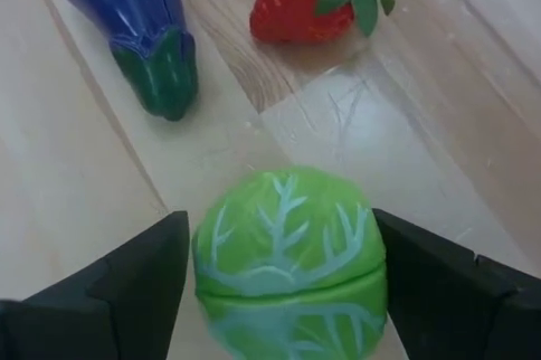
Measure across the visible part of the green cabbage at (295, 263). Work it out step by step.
True span ~ 4.6 cm
Endpoints: (193, 263), (385, 263)
Span in the image = 385 - 193 = 192 px
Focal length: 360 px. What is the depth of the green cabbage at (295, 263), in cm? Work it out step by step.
Depth = focal length * true span / span in the image = 360 * 4.6 / 192 = 8.6 cm
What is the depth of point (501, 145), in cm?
11.3
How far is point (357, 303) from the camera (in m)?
0.08
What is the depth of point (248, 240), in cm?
8.2
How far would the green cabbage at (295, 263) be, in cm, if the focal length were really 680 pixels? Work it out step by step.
Depth = focal length * true span / span in the image = 680 * 4.6 / 192 = 16.3 cm
